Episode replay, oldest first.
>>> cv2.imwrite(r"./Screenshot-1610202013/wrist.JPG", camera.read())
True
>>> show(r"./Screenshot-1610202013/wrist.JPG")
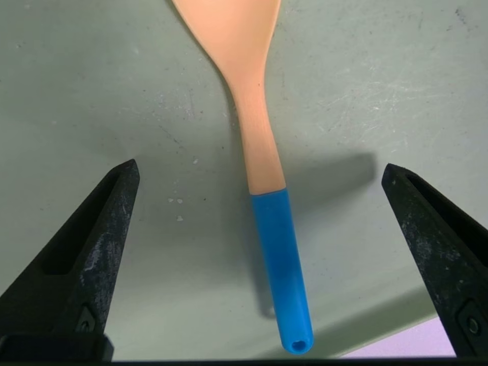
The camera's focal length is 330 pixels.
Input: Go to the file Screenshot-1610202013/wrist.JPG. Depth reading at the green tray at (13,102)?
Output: About 120 millimeters.
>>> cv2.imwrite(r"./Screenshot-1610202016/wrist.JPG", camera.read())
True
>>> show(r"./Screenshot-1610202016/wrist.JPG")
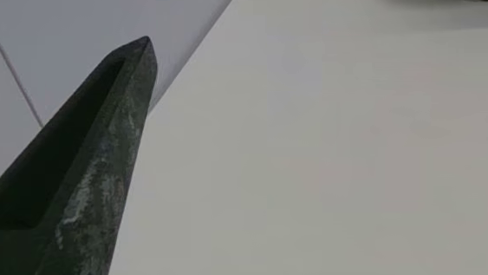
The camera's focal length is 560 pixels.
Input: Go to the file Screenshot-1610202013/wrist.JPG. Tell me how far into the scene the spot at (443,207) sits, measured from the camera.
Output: About 97 millimeters.
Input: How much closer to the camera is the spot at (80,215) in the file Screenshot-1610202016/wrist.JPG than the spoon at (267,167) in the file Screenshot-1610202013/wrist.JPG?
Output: 33 millimeters.
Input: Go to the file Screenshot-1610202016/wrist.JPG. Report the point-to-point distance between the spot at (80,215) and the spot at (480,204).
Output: About 248 millimeters.
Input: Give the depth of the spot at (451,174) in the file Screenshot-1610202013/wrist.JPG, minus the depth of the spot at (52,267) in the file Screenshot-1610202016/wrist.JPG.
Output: 60 millimeters.
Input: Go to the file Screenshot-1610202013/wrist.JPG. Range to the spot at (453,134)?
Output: About 132 millimeters.
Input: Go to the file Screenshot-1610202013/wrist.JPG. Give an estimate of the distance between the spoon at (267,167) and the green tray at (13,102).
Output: About 98 millimeters.
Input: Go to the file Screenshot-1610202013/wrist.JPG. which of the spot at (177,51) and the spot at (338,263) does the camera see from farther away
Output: The spot at (338,263).
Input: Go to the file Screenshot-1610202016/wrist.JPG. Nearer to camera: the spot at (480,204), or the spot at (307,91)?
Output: The spot at (480,204).
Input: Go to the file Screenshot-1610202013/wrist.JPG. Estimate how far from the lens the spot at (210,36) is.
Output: About 111 millimeters.
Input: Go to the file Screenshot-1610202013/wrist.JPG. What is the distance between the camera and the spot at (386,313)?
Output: About 159 millimeters.
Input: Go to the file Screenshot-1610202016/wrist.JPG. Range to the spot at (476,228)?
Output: About 274 millimeters.
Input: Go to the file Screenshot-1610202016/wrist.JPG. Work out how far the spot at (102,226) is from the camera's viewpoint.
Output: About 95 millimeters.
